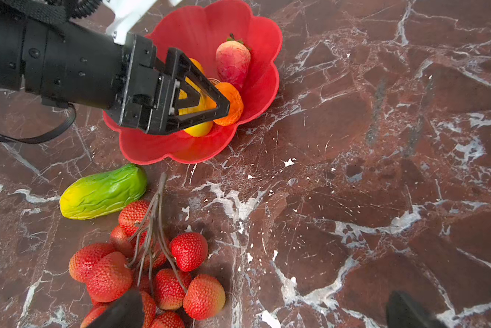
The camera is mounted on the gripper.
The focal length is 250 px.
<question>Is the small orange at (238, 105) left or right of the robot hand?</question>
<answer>Left.</answer>
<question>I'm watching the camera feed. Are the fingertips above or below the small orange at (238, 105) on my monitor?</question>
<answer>Below.</answer>
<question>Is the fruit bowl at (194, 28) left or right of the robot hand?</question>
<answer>Left.</answer>
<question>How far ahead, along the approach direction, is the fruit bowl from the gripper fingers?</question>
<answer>~37.1 cm.</answer>
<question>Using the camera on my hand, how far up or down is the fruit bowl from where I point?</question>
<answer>8.3 cm up.</answer>
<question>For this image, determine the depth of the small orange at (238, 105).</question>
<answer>~30.6 cm.</answer>
